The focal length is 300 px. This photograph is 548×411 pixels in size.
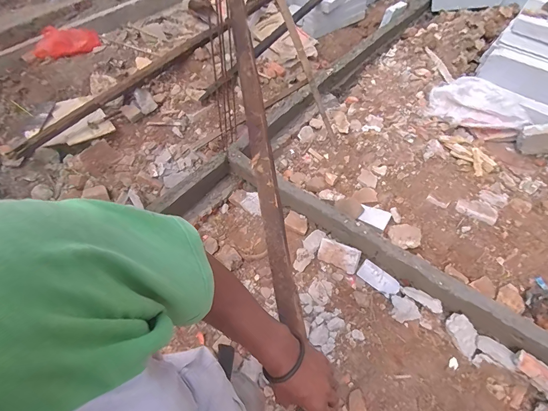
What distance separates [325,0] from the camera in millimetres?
2292

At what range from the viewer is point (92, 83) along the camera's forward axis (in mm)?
2002

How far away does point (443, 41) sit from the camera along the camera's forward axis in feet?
7.249

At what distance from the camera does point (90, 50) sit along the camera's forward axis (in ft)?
7.313

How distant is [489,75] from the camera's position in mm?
1870

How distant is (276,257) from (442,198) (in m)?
1.396

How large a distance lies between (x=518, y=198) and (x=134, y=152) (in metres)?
2.141

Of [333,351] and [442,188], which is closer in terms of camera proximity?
[333,351]

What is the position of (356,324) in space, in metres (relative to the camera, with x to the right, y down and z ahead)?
(0.356, 0.512, 1.293)

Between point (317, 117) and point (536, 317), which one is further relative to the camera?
point (317, 117)

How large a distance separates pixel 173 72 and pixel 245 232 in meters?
1.309

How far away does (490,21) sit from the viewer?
2.118 m

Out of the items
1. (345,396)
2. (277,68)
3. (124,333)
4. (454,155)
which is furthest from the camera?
(277,68)

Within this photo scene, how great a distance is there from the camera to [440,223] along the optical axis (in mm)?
1543

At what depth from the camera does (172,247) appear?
268 millimetres

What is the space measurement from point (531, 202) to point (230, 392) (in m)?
1.799

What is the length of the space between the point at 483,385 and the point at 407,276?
1.642 feet

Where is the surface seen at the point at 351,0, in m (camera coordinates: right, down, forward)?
(0.611, -1.615, 2.371)

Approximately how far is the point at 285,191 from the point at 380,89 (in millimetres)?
1210

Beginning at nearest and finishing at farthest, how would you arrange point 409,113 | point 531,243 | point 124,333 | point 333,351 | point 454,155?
point 124,333, point 333,351, point 531,243, point 454,155, point 409,113

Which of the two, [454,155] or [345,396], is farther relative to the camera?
[454,155]

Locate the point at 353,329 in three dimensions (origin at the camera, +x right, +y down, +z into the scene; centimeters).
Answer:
(33.8, 52.5, 127.8)

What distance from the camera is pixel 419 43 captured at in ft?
7.480
